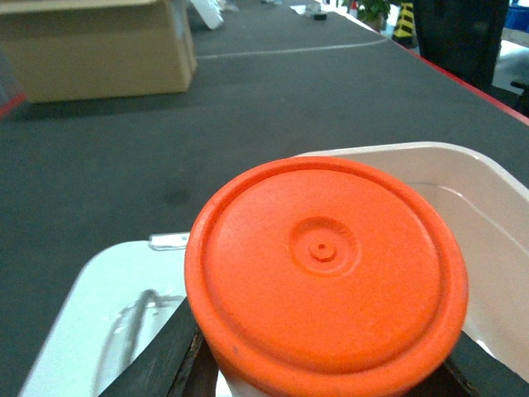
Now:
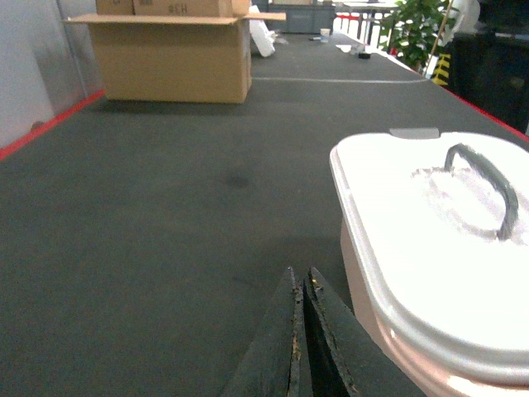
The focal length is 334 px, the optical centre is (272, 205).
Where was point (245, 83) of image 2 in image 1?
[186, 66]
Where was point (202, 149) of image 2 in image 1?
[138, 157]
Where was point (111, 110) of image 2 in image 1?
[35, 117]
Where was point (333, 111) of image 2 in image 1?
[286, 90]
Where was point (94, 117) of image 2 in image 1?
[14, 129]
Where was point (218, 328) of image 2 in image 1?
out of view
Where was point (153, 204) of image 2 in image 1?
[77, 240]
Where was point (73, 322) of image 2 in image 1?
out of view
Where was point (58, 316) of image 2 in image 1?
out of view
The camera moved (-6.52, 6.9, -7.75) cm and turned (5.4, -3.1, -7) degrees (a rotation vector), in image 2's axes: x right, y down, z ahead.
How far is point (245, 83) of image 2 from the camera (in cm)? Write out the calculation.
Same point in image 1: (186, 66)
Lens distortion: small
With the camera's turn undone = (186, 66) rotated by (-5.4, 3.1, 7) degrees = (222, 95)
Disparity in x = 222 − 245 = -23 px
Pixels from centre = 222 − 272 = -50 px
Depth = (focal length × move right − pixels from centre × move ahead) / disparity = (334 × (-6.52) − (-50) × (-7.75)) / (-23) = (-2177.68 − 387.5) / (-23) = -2565.18 / (-23) = 111.5 cm
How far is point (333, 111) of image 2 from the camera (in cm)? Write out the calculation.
Same point in image 1: (286, 90)
Lens distortion: small
With the camera's turn undone = (286, 90) rotated by (-5.4, 3.1, 7) degrees = (315, 127)
Disparity in x = 315 − 333 = -18 px
Pixels from centre = 315 − 272 = 43 px
Depth = (focal length × move right − pixels from centre × move ahead) / disparity = (334 × (-6.52) − 43 × (-7.75)) / (-18) = (-2177.68 − (-333.25)) / (-18) = -1844.43 / (-18) = 102.5 cm
